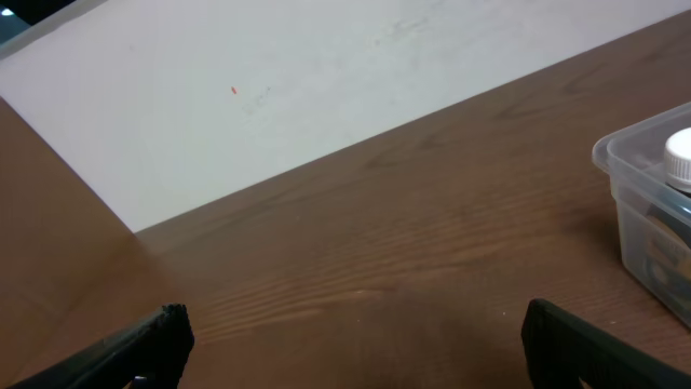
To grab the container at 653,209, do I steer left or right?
right
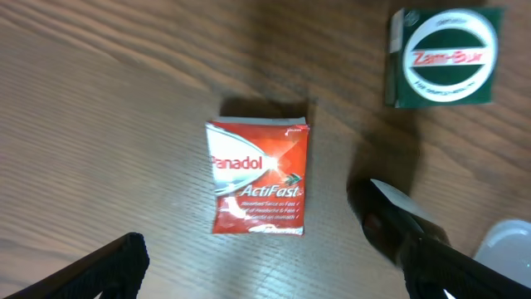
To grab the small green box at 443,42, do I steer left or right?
right
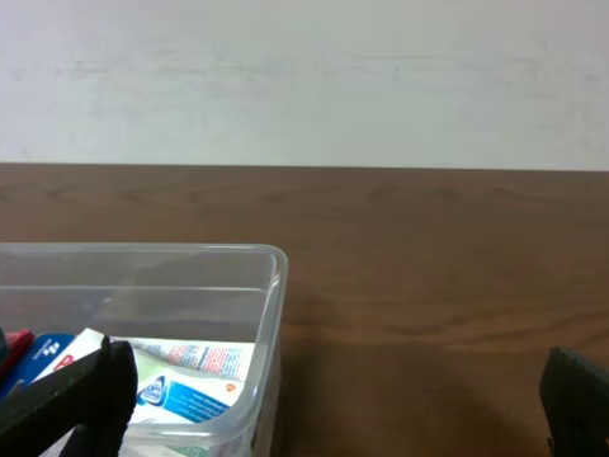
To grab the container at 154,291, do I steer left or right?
left
